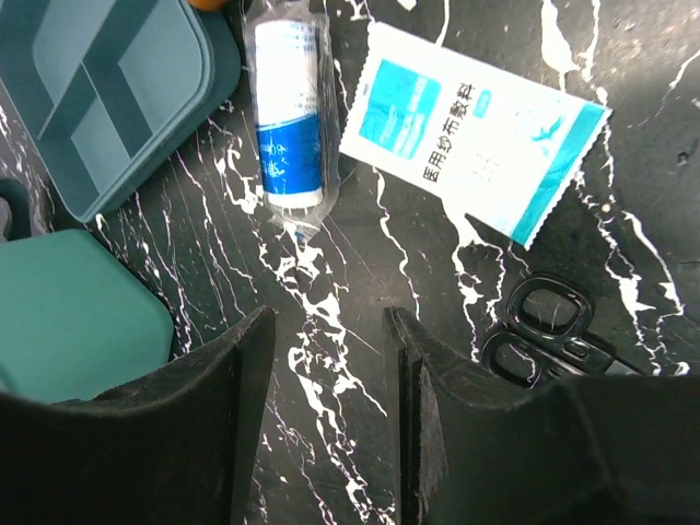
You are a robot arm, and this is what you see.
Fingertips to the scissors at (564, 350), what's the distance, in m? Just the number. 0.107
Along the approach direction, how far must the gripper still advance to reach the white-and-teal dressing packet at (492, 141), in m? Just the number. 0.067
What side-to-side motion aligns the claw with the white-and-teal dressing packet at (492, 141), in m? 0.067 right
